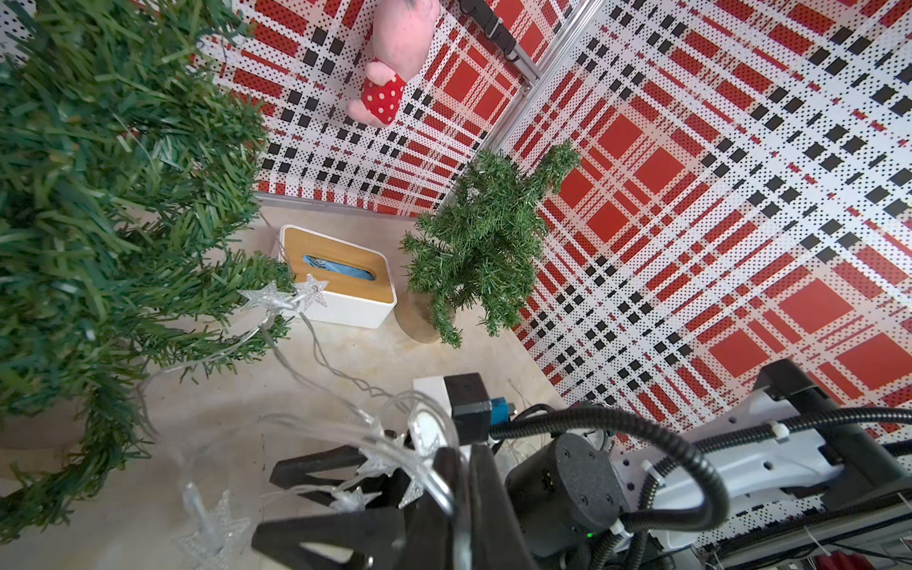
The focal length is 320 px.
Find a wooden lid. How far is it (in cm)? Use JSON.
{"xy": [302, 244], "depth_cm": 48.5}
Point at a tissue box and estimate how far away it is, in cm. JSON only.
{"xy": [359, 299], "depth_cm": 48.6}
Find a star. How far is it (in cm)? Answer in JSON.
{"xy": [216, 553], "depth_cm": 27.4}
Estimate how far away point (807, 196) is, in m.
0.576
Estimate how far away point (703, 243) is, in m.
0.666
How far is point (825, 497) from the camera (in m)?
0.251
